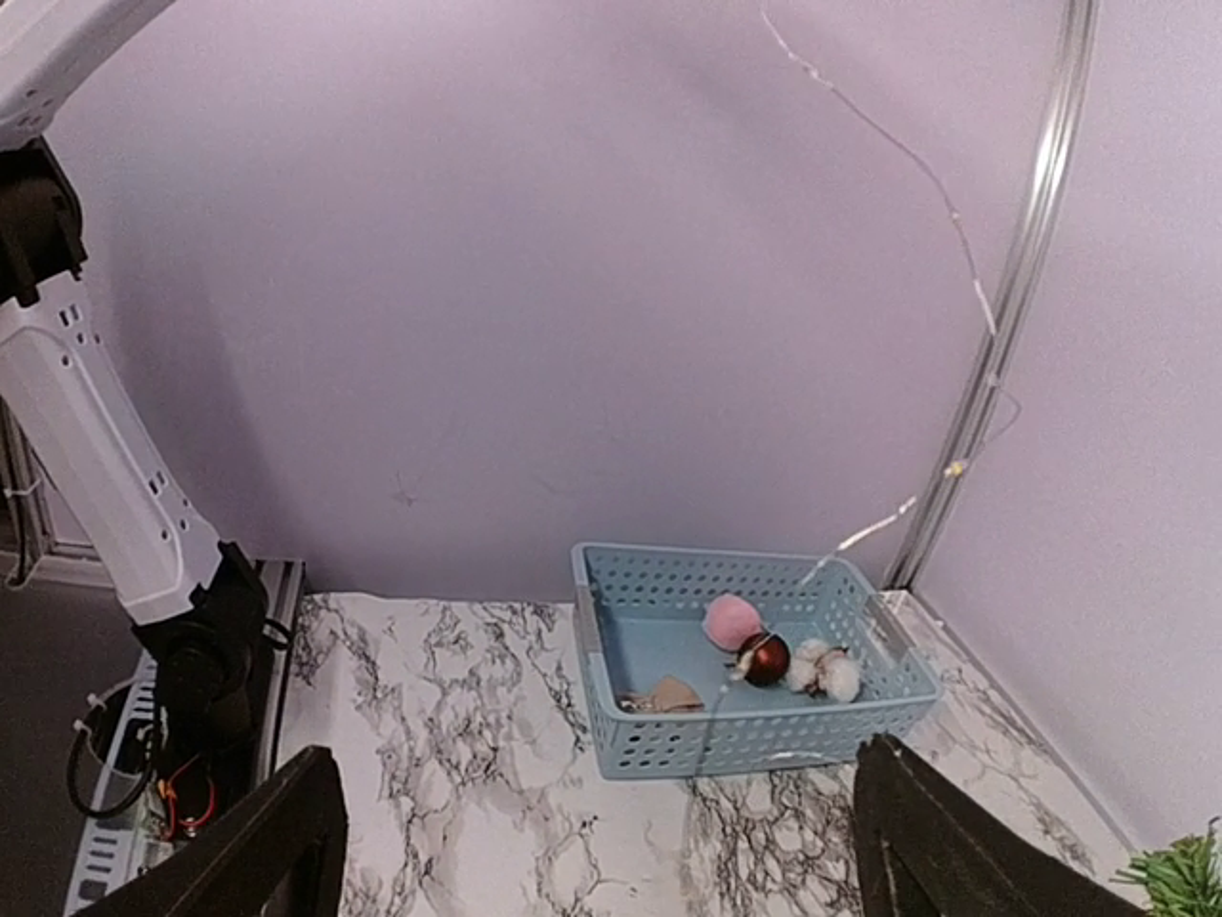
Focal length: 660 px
When sorting by increasing size, is it an error if the blue basket at <642, 597> comes earlier than the pink pompom?

Yes

Could a hand that only just wraps around the blue basket at <642, 597> manage to wrap around the pink pompom?

Yes

